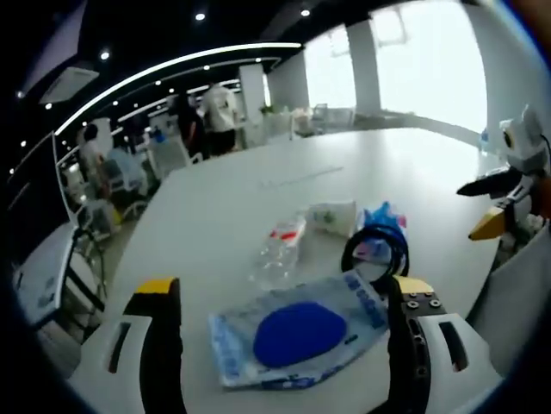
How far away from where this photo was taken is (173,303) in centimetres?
7.1

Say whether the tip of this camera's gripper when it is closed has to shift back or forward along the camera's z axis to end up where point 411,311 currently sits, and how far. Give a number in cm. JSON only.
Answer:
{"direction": "back", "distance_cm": 6.9}

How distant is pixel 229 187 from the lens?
0.592m

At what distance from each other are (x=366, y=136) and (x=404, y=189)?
0.804m

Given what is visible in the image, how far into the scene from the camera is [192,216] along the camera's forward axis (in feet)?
1.488

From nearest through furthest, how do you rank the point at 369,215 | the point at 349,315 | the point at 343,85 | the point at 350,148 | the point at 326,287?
1. the point at 349,315
2. the point at 326,287
3. the point at 369,215
4. the point at 350,148
5. the point at 343,85

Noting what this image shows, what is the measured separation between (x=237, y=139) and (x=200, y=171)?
214.1 cm

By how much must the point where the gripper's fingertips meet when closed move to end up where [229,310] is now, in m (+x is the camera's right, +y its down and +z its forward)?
(-0.065, 0.086, 0.070)

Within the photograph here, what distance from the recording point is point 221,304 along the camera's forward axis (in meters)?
0.223

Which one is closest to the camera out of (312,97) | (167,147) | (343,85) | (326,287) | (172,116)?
(326,287)

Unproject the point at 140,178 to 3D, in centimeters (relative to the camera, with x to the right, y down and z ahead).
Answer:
(-218.5, -35.7, 217.4)

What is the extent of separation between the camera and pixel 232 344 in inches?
6.23

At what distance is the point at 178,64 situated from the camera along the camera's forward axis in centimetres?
308.8

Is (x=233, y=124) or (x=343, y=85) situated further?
(x=343, y=85)

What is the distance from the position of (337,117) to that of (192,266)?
2.799 metres

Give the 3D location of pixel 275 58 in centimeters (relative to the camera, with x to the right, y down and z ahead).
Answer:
(-22.9, -428.9, 421.6)

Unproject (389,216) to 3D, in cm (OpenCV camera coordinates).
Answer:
(20.4, 2.6, 30.7)

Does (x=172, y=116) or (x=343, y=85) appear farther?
(x=343, y=85)

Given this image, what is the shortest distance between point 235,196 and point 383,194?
41.5 cm

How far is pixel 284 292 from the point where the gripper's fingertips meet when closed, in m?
0.111

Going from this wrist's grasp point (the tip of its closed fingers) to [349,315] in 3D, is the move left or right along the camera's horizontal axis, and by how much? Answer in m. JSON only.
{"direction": "right", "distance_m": 0.082}

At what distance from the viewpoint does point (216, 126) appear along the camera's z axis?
227.4cm

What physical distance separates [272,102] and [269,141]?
4.686 meters

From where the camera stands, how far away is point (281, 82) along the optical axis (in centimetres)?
499.0

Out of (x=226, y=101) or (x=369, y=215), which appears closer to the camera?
(x=369, y=215)

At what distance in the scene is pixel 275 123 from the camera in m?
2.125

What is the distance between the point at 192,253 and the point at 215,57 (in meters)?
5.339
